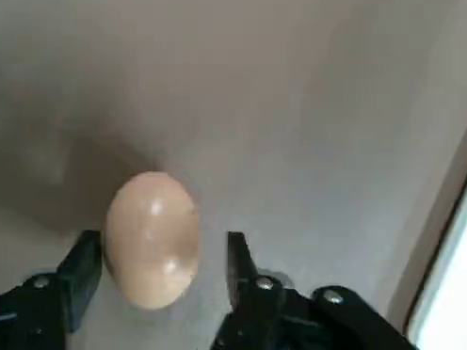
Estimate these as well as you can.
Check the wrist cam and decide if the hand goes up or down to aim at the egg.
Up.

